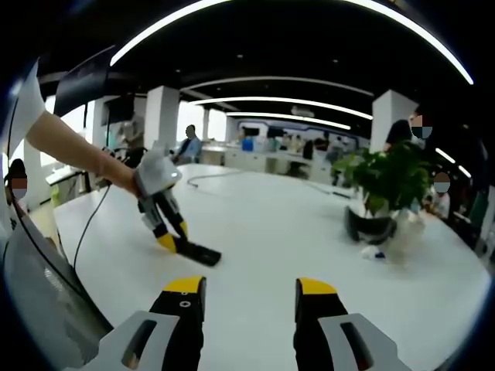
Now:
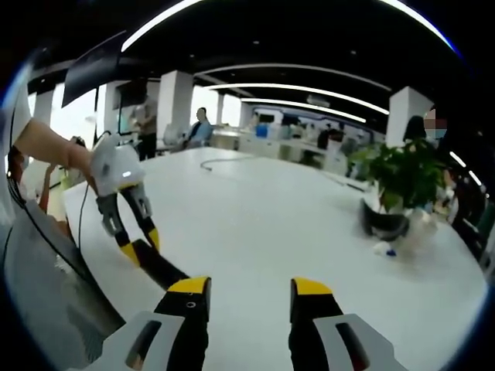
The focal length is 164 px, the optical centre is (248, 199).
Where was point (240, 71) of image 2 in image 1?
[225, 85]
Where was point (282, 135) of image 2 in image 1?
[268, 148]
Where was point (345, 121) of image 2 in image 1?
[329, 130]
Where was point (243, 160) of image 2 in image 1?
[229, 175]
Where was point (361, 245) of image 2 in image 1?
[349, 250]
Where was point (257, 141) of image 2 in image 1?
[243, 155]
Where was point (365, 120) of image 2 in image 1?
[349, 127]
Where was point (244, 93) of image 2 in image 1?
[229, 107]
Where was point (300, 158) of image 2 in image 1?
[286, 170]
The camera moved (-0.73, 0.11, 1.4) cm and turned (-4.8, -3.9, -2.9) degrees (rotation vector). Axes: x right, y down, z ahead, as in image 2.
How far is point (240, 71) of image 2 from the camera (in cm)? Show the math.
In image 1: (225, 85)
Lens distortion: too large to triangulate
Estimated depth ≈ 312.7 cm
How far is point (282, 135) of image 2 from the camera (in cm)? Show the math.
In image 1: (268, 148)
Lens distortion: small
Corrected for the turn = (268, 148) rotated by (4.8, 3.9, 2.9) degrees = (283, 133)
Shift in y = 133 - 135 = -2 px, too small to triangulate
Estimated depth ≈ 321.6 cm
